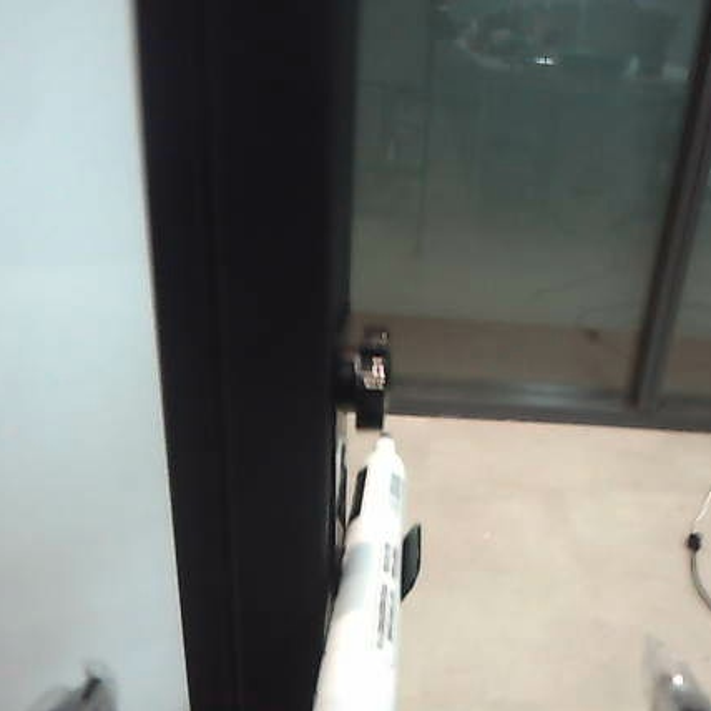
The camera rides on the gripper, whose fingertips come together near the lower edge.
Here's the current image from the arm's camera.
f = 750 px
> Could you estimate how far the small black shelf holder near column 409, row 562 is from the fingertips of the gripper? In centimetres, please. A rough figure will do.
Around 9cm.
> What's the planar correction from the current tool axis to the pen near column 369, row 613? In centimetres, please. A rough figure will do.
1cm left / 4cm down.
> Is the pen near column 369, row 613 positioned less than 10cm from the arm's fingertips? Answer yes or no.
Yes.
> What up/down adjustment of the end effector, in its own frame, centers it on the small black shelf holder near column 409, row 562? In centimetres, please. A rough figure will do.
5cm down.
